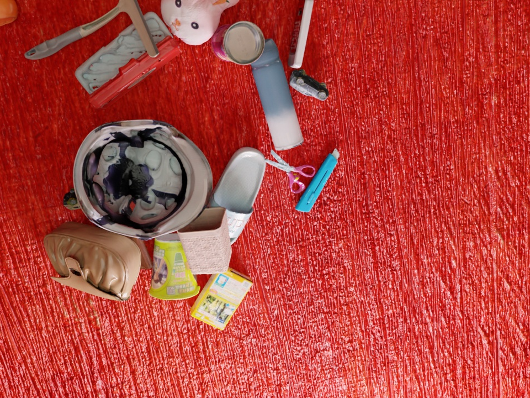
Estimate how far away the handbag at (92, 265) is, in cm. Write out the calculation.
Opposite edges: (43, 243), (138, 274)
Physical size across the view ≈ 20.5 cm
Size in pixels = √((138 - 43)² + (274 - 243)²) = 100 px
Focal length ≈ 510 px
Distance from the camera = focal length · physical size / size in pixels = 510 · 20.5 / 100 = 104.5 cm
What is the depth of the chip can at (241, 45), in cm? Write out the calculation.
Opposite edges: (211, 42), (265, 42)
Physical size across the view ≈ 9.8 cm
Size in pixels = 265 - 211 = 54 px
Distance from the camera = focal length · physical size / size in pixels = 510 · 9.8 / 54 = 92.6 cm
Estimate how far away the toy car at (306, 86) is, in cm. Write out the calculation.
Opposite edges: (291, 74), (327, 97)
Physical size across the view ≈ 9.0 cm
Size in pixels = √((327 - 291)² + (97 - 74)²) = 43 px
Distance from the camera = focal length · physical size / size in pixels = 510 · 9.0 / 43 = 106.7 cm
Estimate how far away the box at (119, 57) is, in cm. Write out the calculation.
Opposite edges: (85, 89), (168, 29)
Physical size across the view ≈ 19.6 cm
Size in pixels = √((168 - 85)² + (89 - 29)²) = 102 px
Distance from the camera = focal length · physical size / size in pixels = 510 · 19.6 / 102 = 98.0 cm
